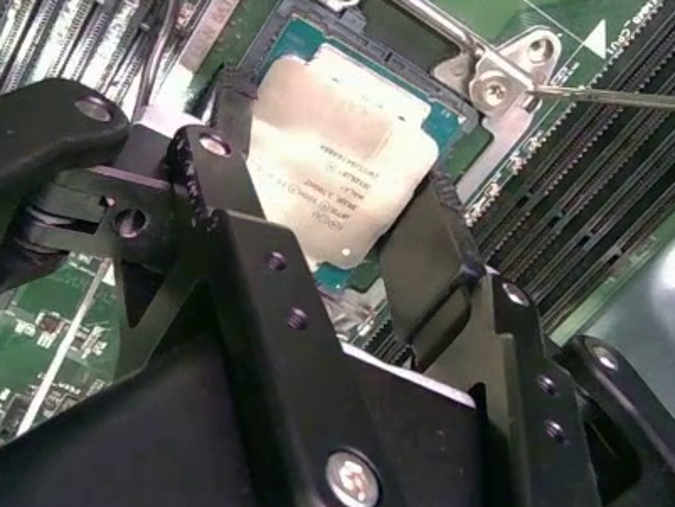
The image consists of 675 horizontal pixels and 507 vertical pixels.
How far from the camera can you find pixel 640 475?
10.6cm

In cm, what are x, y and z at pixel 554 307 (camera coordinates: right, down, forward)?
(5.8, 1.4, 18.5)

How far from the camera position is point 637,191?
16.8 centimetres

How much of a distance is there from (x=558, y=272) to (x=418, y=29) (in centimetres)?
7.6

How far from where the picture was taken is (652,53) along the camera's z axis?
0.15 metres

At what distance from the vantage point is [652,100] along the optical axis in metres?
0.15

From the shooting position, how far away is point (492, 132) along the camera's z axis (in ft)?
0.51

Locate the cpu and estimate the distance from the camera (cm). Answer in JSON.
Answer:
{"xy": [347, 170], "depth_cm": 15.0}

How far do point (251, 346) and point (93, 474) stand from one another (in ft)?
0.07

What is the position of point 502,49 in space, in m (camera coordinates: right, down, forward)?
(0.036, -0.045, 0.146)

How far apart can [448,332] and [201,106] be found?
0.07 meters

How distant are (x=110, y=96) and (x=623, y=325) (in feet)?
0.47

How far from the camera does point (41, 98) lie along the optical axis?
3.88 inches

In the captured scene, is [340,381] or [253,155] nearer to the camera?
[340,381]

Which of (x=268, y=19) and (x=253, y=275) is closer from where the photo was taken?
(x=253, y=275)

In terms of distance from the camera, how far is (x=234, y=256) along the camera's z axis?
85 millimetres

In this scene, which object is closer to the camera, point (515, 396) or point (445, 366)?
point (515, 396)

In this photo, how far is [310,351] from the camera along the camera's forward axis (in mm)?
78
